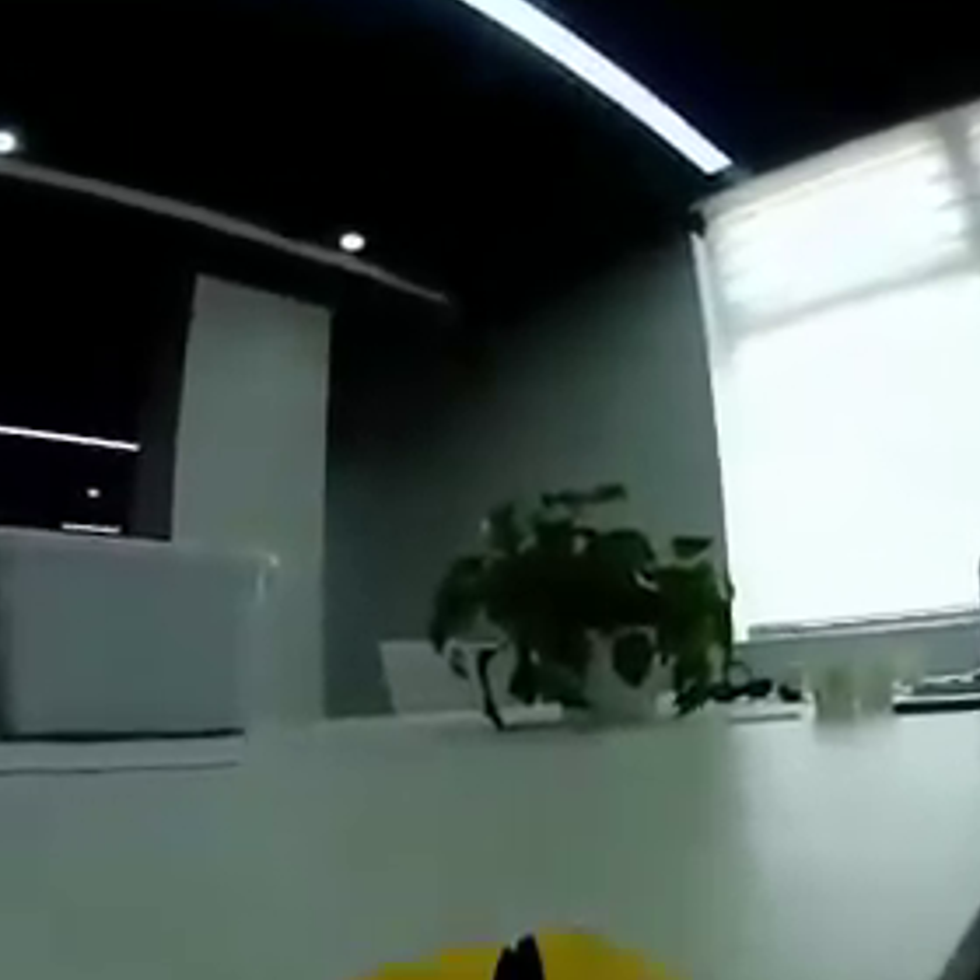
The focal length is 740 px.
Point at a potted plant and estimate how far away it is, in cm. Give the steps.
Position in the image: (603, 614)
Edge pixels: (434, 611), (731, 596)
Size in the image = sqrt((731 - 434)**2 + (611 - 596)**2) = 297 px
Actual size ~ 39.6 cm
Depth = focal length * actual size / size in the image = 740 * 39.6 / 297 = 98.7 cm
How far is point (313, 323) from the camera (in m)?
3.485
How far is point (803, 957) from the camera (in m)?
0.154
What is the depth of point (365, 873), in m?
0.269
